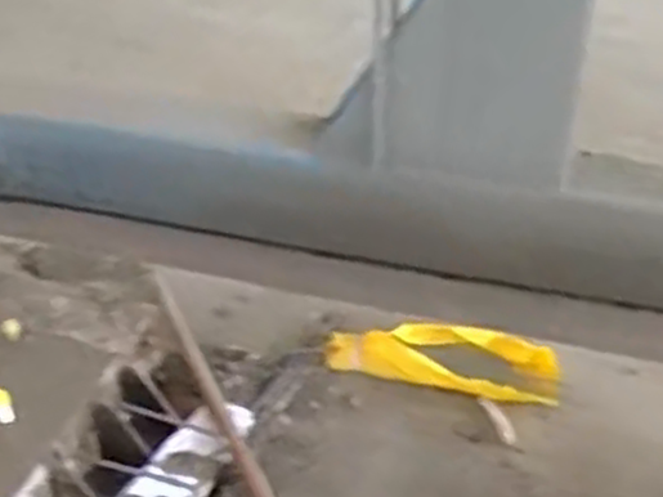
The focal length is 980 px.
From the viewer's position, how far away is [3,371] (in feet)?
5.796

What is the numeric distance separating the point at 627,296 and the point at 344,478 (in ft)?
3.422

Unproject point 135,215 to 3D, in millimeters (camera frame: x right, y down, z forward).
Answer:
(-582, -98, 2893)

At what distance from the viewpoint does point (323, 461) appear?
1792 millimetres

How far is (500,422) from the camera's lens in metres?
1.819

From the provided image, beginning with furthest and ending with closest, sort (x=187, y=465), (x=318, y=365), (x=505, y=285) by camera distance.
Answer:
1. (x=505, y=285)
2. (x=318, y=365)
3. (x=187, y=465)

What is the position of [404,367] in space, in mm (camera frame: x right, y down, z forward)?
(143, 233, 1920)

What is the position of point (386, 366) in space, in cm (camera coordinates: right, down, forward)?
(10.8, 23.0, 191.9)

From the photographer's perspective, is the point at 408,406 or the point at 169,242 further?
the point at 169,242

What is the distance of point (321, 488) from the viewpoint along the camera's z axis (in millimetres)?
1764

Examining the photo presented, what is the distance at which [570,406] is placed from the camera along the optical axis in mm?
1840

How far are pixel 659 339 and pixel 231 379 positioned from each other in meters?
1.159

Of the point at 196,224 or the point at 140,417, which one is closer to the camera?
the point at 140,417

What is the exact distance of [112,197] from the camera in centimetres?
292.1

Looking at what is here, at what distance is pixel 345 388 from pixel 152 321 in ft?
1.286

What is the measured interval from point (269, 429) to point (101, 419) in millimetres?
313

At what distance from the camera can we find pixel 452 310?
2.635 metres

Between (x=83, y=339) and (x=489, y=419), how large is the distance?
0.760 m

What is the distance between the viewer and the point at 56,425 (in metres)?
1.719

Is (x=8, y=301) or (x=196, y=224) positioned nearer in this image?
(x=8, y=301)

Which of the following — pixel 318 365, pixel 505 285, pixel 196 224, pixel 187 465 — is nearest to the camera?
pixel 187 465

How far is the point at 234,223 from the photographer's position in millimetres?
2770

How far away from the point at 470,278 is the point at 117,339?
3.672ft
